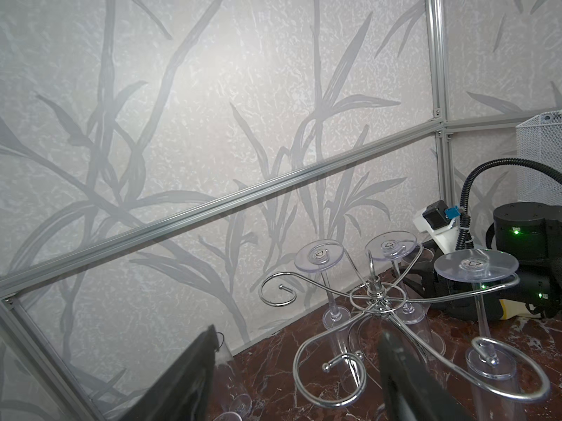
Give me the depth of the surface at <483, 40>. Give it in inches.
Estimated at 23.3 in.
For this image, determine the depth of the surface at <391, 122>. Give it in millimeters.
724 mm, roughly.
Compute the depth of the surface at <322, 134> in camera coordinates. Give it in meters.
About 0.666 m from the camera.
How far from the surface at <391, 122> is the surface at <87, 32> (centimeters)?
My estimate is 76.4 cm.
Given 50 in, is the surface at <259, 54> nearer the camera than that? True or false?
true
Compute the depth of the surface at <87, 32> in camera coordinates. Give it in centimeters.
Around 47.9 cm.
